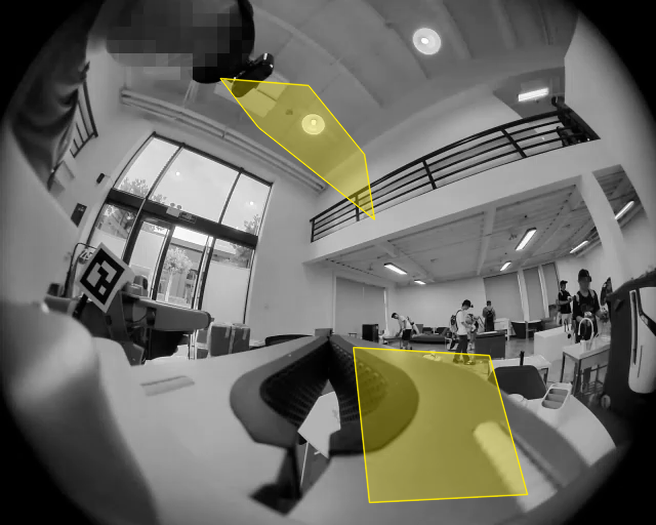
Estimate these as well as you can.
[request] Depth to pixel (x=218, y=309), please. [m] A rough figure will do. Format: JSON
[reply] {"result_m": 2.6}
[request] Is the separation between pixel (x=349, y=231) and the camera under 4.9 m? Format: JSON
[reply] {"result": true}
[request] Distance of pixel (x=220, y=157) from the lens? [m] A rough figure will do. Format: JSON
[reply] {"result_m": 3.0}
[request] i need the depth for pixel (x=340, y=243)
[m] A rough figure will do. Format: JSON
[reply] {"result_m": 3.0}
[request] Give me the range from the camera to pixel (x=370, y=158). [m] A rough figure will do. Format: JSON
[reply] {"result_m": 3.2}
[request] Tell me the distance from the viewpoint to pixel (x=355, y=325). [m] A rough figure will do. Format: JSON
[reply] {"result_m": 4.6}
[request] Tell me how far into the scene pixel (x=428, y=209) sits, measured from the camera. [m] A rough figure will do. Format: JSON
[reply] {"result_m": 1.8}
